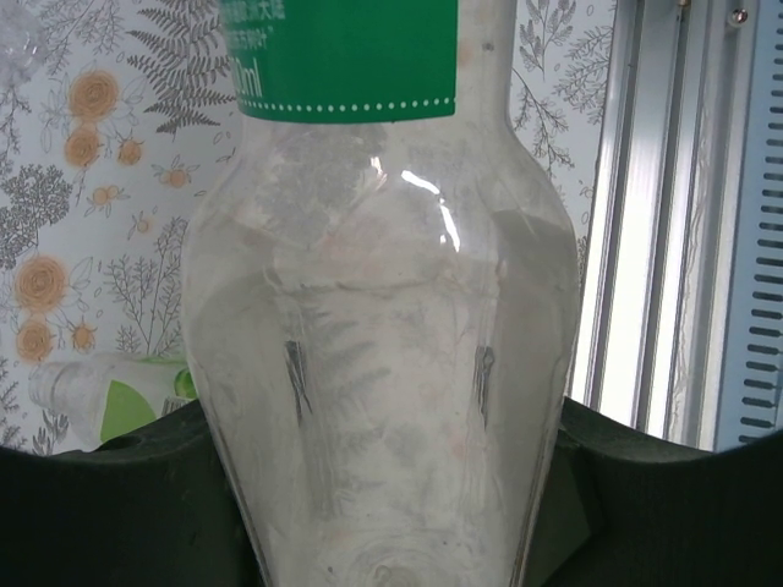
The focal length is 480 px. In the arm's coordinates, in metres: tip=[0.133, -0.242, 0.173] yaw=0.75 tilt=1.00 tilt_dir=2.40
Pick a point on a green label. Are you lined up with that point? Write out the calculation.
Green label: at (286, 39)
Spot straight below the gripper: (422, 354)
Error right in the image: about 0.002 m
Error up in the image: about 0.033 m
Image right, in the arm's axes = (cos(yaw), sin(yaw)) = (cos(0.75), sin(0.75)) = (0.732, 0.682)
Image up, in the arm's axes = (-sin(yaw), cos(yaw)) = (-0.682, 0.732)
Move = error right * image right + error up * image up = 0.002 * (0.732, 0.682) + 0.033 * (-0.682, 0.732) = (-0.021, 0.026) m
Target = tip + move = (0.133, -0.242) + (-0.021, 0.026) = (0.112, -0.216) m
Distance to move = sqrt((-0.021)^2 + 0.026^2) = 0.033 m
Lined up (within 0.02 m)? 0.033 >= 0.02, so no
